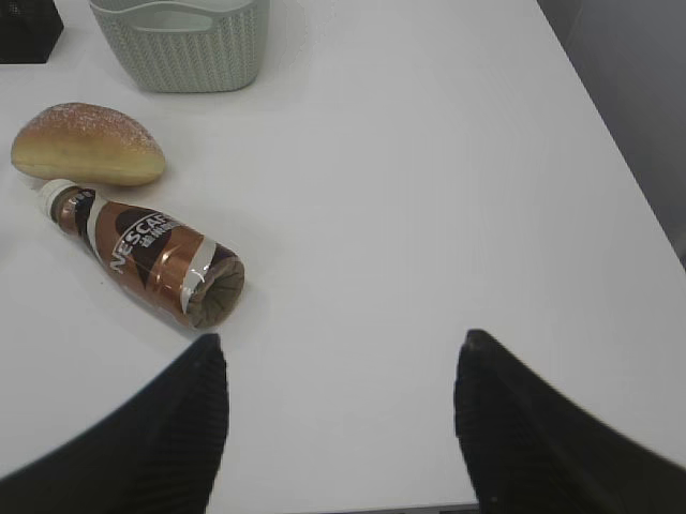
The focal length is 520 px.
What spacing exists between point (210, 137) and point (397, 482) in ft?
1.08

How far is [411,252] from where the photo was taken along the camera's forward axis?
409mm

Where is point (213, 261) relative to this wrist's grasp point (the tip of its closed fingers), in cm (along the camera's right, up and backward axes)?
(-8.1, 0.9, -21.0)

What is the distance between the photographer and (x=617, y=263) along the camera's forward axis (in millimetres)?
406

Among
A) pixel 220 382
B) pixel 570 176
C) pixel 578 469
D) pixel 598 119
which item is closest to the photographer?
pixel 578 469

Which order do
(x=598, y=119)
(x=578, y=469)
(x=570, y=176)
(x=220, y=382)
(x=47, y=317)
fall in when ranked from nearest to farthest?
(x=578, y=469), (x=220, y=382), (x=47, y=317), (x=570, y=176), (x=598, y=119)

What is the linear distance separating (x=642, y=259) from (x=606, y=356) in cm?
9.7

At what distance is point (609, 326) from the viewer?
0.37m

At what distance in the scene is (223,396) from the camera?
0.11 m

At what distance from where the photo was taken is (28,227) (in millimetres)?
413

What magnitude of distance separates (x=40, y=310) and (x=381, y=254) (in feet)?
0.81

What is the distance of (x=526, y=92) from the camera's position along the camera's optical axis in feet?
1.76

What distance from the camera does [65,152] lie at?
40.2cm

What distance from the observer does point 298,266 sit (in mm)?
397

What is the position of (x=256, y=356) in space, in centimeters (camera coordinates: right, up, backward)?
(-5.9, -8.0, -35.2)

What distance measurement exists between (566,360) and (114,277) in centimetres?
30.8

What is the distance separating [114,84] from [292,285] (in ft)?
0.99

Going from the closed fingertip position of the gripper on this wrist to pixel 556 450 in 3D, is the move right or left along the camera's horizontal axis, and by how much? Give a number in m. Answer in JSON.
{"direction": "right", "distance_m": 0.030}

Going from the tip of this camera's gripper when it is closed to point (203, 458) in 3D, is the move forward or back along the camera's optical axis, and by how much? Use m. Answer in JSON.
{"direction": "back", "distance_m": 0.021}

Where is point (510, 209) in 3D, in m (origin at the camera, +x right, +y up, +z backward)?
(0.138, 0.023, -0.438)

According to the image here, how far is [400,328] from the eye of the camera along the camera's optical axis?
1.206 feet

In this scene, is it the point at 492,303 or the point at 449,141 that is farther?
the point at 449,141

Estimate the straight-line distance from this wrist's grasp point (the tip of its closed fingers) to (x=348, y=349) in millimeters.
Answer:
241

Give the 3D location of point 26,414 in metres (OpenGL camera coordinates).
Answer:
(-0.195, -0.109, -0.324)

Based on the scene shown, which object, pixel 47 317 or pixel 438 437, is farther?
pixel 47 317

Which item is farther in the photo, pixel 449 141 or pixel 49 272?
pixel 449 141

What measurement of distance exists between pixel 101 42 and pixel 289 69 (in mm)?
208
